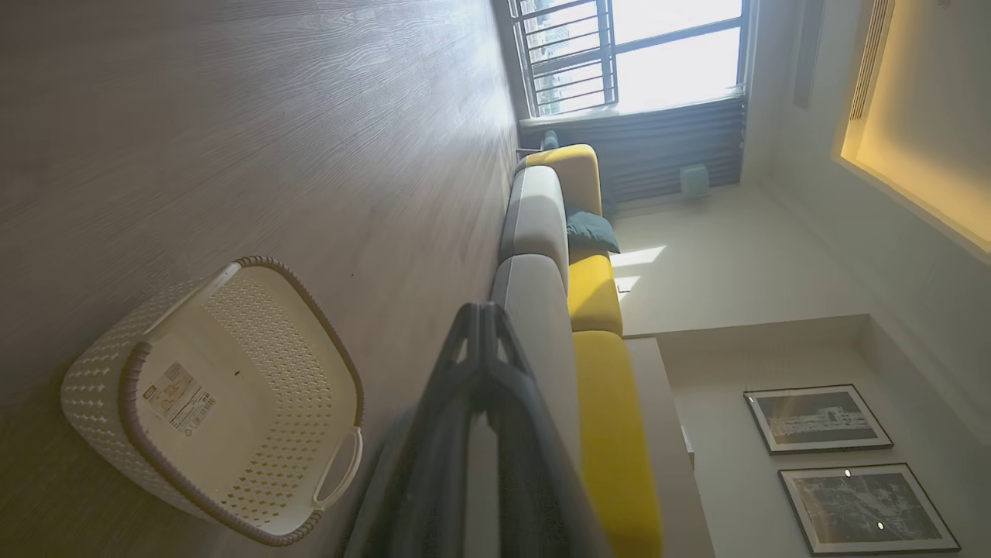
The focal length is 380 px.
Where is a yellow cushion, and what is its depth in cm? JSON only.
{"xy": [593, 299], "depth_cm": 228.9}
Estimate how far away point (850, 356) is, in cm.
215.0
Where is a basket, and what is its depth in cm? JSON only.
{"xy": [211, 390], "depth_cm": 47.8}
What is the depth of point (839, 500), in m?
1.549
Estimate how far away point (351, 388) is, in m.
0.548
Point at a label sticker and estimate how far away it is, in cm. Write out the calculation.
Location: (180, 401)
Edges: (158, 379), (203, 423)
Apparent size = √((203 − 158)² + (423 − 379)²) = 63 px
Actual size ≈ 7.7 cm
Distance = focal length × actual size / apparent size = 380 × 7.7 / 63 = 46.4 cm
